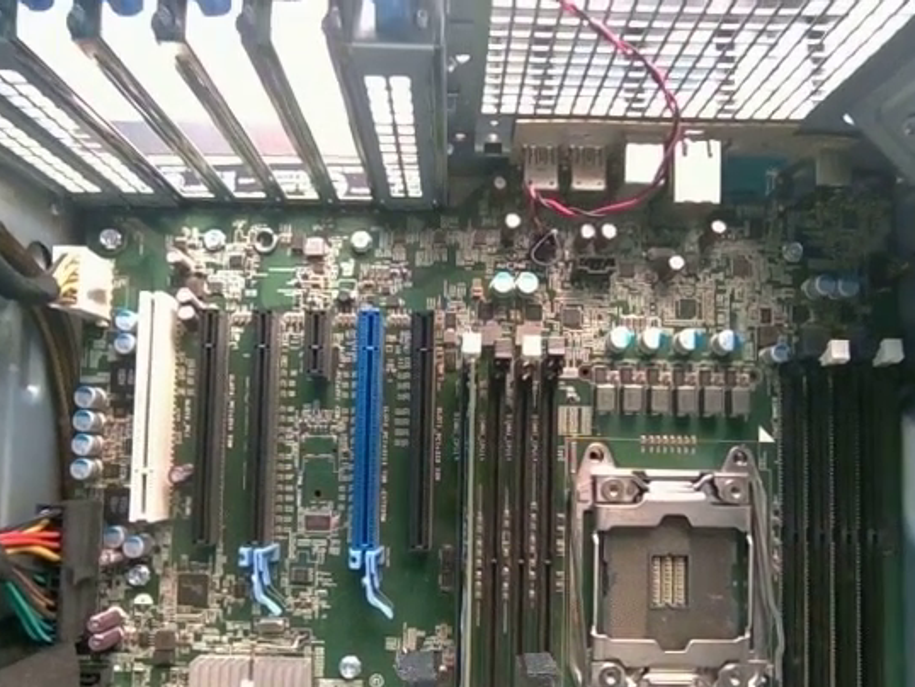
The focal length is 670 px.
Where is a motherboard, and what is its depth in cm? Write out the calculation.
Pixel: (478, 434)
Edges: (105, 506), (878, 494)
Size in pixels = sqrt((878 - 105)**2 + (506 - 494)**2) = 773 px
Real size ~ 29.9 cm
Distance = focal length * real size / size in pixels = 670 * 29.9 / 773 = 25.9 cm
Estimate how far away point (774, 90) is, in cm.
21.3
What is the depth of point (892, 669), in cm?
25.4
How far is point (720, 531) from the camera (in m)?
0.26
